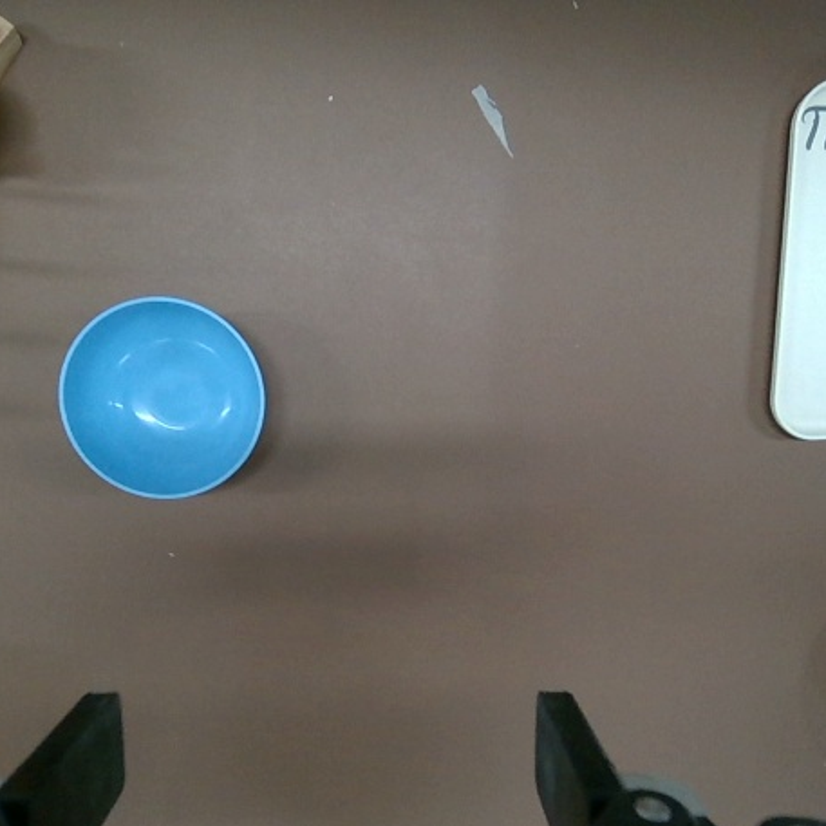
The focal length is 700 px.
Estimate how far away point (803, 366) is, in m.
0.537
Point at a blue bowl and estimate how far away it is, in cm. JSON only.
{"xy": [159, 393], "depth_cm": 50.3}
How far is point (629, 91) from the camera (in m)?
0.500
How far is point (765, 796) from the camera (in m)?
0.597
